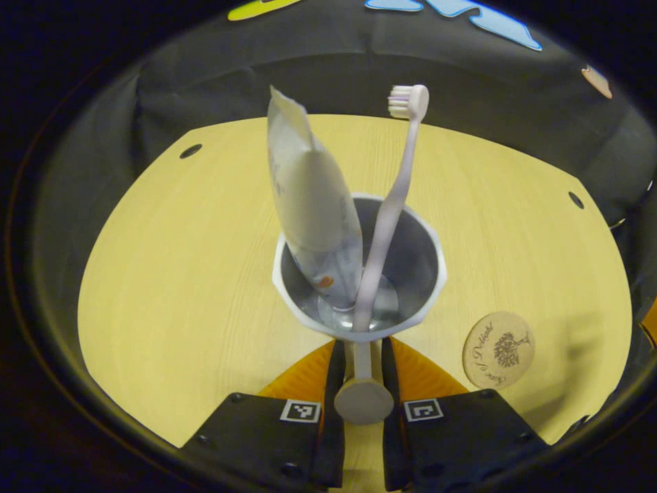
What distance separates the surface at column 306, row 336 from the camera (cm)? No need to be exact. Return JSON.
Answer:
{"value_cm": 18}
Tell me how far into the scene the surface at column 504, row 357 sits, measured from the camera. Answer in cm. No need to be exact. Return JSON.
Answer:
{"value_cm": 14}
What's the distance from my viewpoint to the surface at column 527, row 140 (cm)? No need to be exact. Return JSON.
Answer:
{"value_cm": 30}
Depth ordering question: the surface at column 456, row 311 in front of the surface at column 215, row 149 relative to the camera? Return JSON.
Answer:
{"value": true}
Give the depth of the surface at column 389, row 380 relative to the camera. Answer in cm. No need to be exact. Return JSON.
Answer:
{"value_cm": 9}
How far is the surface at column 225, row 346 from where the picture was taken (cm)? No need to be exact. Return JSON.
Answer:
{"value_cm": 18}
Judging from the image, how far is the surface at column 389, row 380 from the surface at column 456, row 311 (cm)? No need to be exact. Return JSON.
Answer:
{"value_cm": 13}
